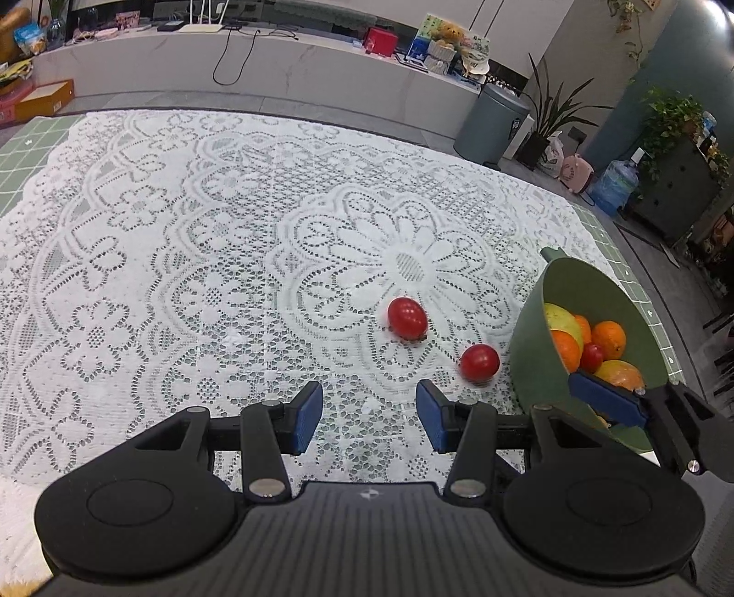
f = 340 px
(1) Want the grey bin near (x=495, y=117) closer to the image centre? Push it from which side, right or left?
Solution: right
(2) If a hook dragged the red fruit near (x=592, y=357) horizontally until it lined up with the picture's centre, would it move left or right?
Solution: left
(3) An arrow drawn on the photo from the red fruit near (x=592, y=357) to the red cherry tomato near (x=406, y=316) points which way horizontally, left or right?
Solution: left
